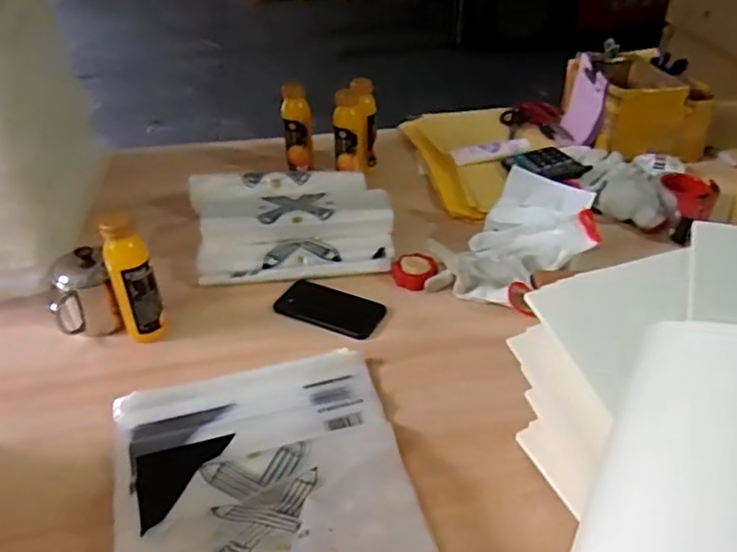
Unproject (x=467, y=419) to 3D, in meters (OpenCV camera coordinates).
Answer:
(0.114, 0.165, 0.722)

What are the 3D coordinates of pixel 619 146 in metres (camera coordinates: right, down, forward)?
(0.463, -0.238, 1.160)

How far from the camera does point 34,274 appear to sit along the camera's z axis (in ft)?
2.878

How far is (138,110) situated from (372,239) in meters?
2.103

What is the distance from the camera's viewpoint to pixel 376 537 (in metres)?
0.548

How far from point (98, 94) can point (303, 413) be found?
7.467 feet

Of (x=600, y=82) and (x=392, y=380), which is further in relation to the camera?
(x=600, y=82)

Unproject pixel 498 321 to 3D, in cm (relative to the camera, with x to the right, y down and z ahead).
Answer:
(17.4, 6.1, 84.2)

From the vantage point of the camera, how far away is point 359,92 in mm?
1091

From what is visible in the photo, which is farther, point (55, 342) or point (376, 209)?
point (376, 209)

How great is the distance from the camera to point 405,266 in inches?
36.15

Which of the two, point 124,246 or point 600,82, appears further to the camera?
point 600,82

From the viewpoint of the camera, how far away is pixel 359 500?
0.567 meters

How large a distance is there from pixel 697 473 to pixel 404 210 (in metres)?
0.834

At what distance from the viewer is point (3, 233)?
0.844 meters

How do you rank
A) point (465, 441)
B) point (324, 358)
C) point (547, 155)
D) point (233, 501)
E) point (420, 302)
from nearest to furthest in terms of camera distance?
point (233, 501) < point (465, 441) < point (324, 358) < point (420, 302) < point (547, 155)

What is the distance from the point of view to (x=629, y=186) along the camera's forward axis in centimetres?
101.0

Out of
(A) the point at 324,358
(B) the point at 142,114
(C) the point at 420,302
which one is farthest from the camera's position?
(B) the point at 142,114

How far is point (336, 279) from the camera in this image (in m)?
0.926

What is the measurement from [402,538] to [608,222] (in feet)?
2.278

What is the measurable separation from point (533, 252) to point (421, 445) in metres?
0.351

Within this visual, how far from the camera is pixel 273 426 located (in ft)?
2.282

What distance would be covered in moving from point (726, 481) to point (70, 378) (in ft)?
2.302
